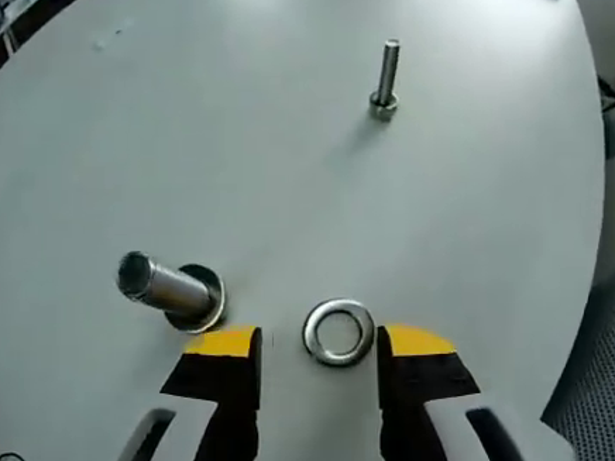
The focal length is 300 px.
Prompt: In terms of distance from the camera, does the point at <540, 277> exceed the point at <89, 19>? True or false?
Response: false

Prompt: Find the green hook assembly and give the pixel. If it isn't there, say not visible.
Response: not visible

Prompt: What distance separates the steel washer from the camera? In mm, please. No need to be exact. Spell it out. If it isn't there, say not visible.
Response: one hundred forty-seven millimetres

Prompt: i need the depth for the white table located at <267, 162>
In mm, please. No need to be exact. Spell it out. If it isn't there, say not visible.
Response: one hundred eighty-six millimetres

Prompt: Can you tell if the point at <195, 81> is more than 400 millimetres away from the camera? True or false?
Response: false

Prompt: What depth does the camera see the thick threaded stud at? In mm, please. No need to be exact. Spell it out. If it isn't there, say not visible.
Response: one hundred eight millimetres

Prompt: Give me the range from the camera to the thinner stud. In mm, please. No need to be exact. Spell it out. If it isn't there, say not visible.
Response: one hundred sixty-two millimetres

